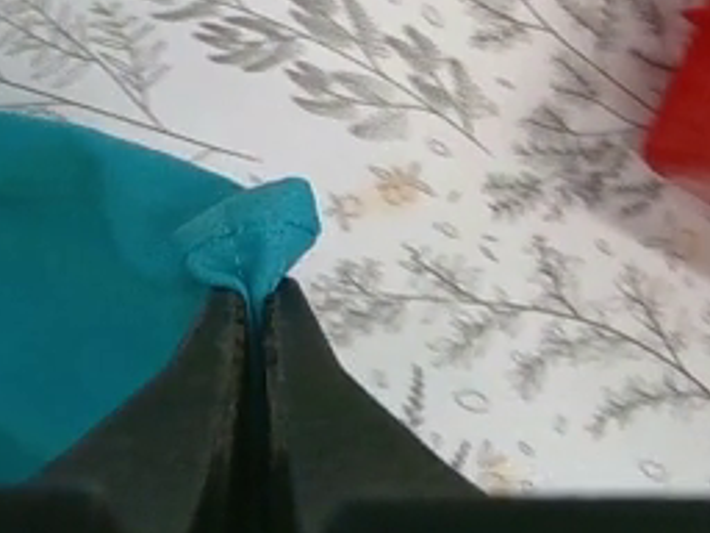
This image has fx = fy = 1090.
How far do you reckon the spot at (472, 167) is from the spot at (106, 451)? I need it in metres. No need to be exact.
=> Approximately 0.24 m.
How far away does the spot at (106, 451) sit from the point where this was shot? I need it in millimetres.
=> Approximately 88 mm.
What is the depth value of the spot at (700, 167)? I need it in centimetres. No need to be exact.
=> Approximately 30 cm.
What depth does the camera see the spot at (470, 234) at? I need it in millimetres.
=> Approximately 317 mm.
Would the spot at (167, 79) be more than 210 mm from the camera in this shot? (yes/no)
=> Yes.
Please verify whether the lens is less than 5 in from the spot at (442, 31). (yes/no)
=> No.
